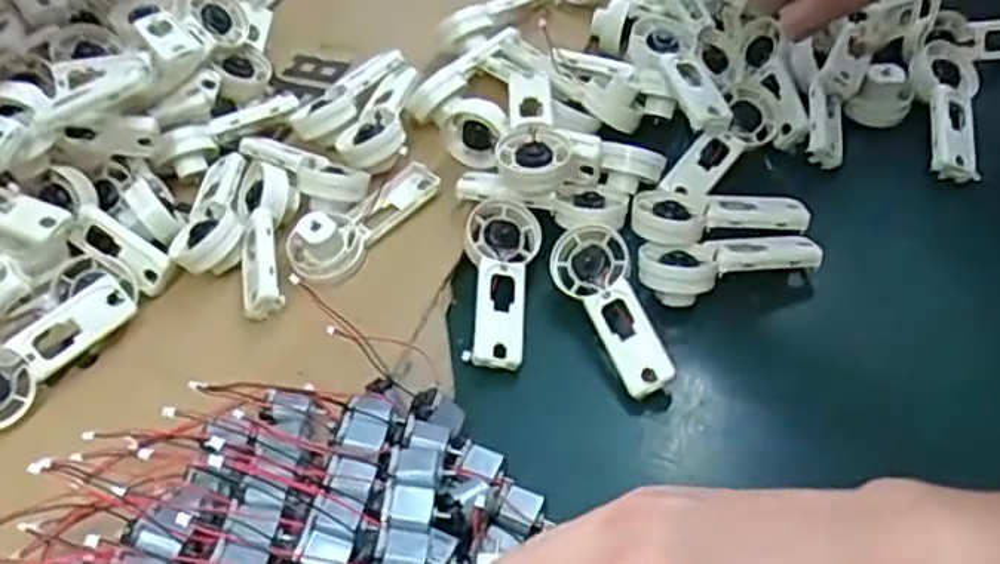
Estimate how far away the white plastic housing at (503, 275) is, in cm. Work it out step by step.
Edges: (510, 201), (483, 368)
Physical span ≈ 8.6 cm
Span in pixels = sqrt((510 - 483)^2 + (368 - 201)^2) = 169 px
Focal length ≈ 830 px
Distance from the camera = focal length * physical span / span in pixels = 830 * 8.6 / 169 = 42.2 cm
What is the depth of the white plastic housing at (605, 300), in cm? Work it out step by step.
Edges: (569, 229), (663, 387)
Physical span ≈ 9.1 cm
Span in pixels = sqrt((663 - 569)^2 + (387 - 229)^2) = 184 px
Distance from the camera = focal length * physical span / span in pixels = 830 * 9.1 / 184 = 41.0 cm
